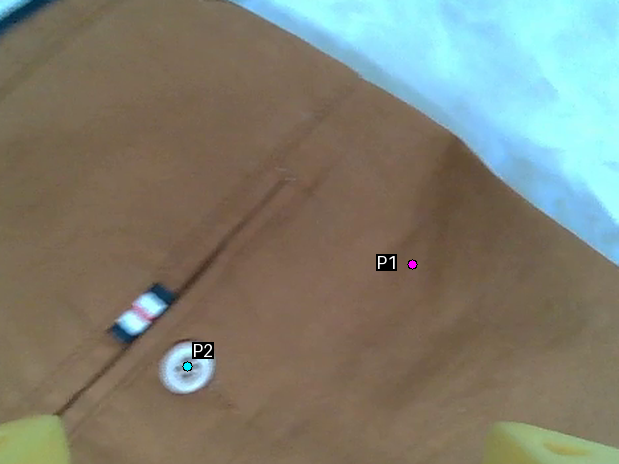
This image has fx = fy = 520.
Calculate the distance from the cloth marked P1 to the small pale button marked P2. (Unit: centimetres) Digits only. 8.1
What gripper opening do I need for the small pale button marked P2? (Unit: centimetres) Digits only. 1.6
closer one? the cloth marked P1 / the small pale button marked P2 small pale button
